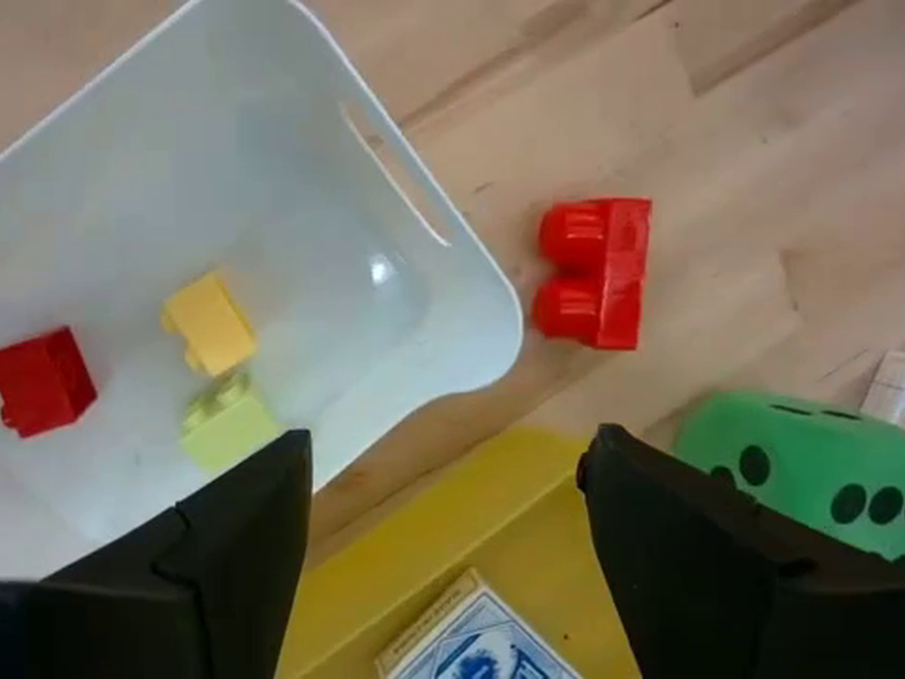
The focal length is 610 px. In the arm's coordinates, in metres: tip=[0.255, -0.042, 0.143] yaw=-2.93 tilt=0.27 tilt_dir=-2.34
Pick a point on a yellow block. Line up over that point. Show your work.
Yellow block: at (200, 314)
Spot straight below the gripper: (335, 318)
Gap right in the image ≈ -0.052 m
Gap up in the image ≈ 0.009 m
Image right, in the arm's axes = (cos(yaw), sin(yaw)) = (cos(-2.93), sin(-2.93)) = (-0.978, -0.210)
Image up, in the arm's axes = (-sin(yaw), cos(yaw)) = (0.210, -0.978)
Move = gap right * image right + gap up * image up = -0.052 * (-0.978, -0.210) + 0.009 * (0.210, -0.978) = (0.053, 0.002) m
Goal = tip + move = (0.255, -0.042) + (0.053, 0.002) = (0.308, -0.040) m
Length of the move = sqrt(0.053^2 + 0.002^2) = 0.053 m
Lined up before moving (within 0.02 m)? 0.053 >= 0.02, so no
